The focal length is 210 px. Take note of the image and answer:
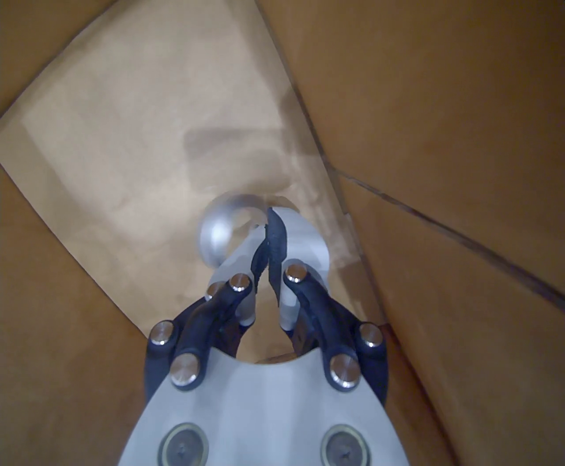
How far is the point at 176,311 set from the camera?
0.187 metres

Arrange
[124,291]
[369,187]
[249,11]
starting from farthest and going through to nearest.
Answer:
[124,291]
[249,11]
[369,187]

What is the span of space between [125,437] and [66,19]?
28.8 cm

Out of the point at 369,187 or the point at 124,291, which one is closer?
the point at 369,187

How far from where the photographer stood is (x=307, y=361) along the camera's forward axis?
6.1 centimetres

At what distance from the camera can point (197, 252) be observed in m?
0.161

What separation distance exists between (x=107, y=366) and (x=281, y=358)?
149 millimetres

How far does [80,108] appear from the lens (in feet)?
0.419

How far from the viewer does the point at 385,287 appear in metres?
0.132

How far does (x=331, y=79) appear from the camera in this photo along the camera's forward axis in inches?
2.66

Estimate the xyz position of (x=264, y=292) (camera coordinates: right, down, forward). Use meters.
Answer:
(-0.008, 0.056, 0.173)

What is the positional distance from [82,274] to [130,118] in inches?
5.58

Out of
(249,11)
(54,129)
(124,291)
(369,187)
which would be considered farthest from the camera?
(124,291)

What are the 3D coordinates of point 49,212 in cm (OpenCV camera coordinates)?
(-17.8, -1.0, 15.8)

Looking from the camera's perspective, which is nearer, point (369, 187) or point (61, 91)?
point (369, 187)

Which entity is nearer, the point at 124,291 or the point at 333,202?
the point at 333,202

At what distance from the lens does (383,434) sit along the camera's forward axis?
5.2 cm

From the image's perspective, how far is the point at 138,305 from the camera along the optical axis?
0.617ft

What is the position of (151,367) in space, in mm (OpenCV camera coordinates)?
(-38, 44, 63)

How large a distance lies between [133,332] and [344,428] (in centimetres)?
21.6

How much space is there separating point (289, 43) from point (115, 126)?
4.64 inches

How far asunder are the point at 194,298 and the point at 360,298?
0.140 meters

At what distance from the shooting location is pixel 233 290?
8.3 cm
